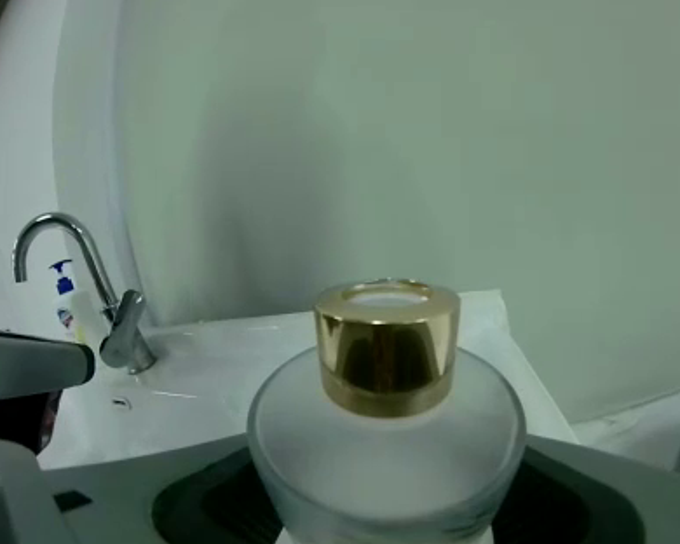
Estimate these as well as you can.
sensor-to-spot at 476,340 distance	9.6 inches
sensor-to-spot at 295,63 distance	15.5 inches
sensor-to-spot at 487,149 distance	13.5 inches
sensor-to-spot at 632,365 distance	12.6 inches
sensor-to-spot at 633,300 distance	11.9 inches
